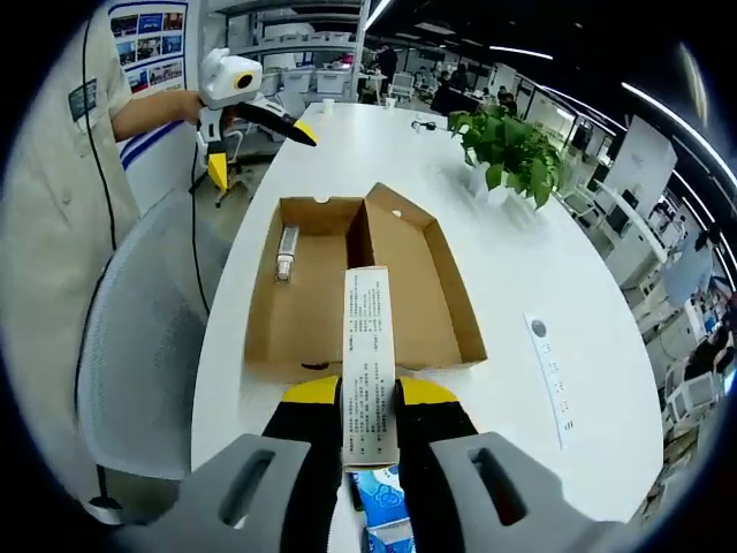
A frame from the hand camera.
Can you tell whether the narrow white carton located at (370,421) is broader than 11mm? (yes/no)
Yes.
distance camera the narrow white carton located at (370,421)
It's 99mm away.
